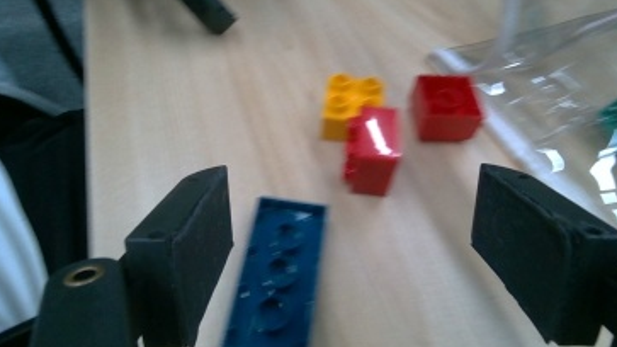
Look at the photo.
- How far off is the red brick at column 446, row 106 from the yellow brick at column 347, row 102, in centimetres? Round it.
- 5 centimeters.
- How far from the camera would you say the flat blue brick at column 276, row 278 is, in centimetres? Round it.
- 15 centimeters.
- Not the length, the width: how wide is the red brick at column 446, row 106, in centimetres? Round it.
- 4 centimeters.
